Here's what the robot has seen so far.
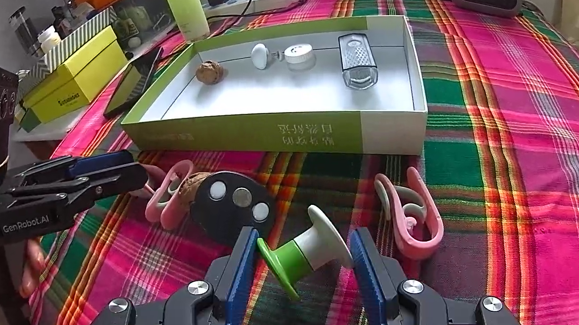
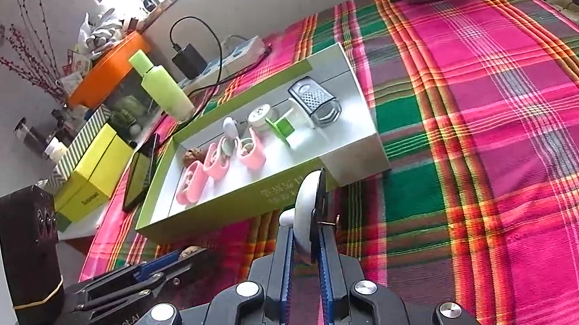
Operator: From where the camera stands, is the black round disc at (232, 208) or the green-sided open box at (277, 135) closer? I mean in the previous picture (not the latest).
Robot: black round disc
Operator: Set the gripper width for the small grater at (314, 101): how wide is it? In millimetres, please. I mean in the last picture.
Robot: 26
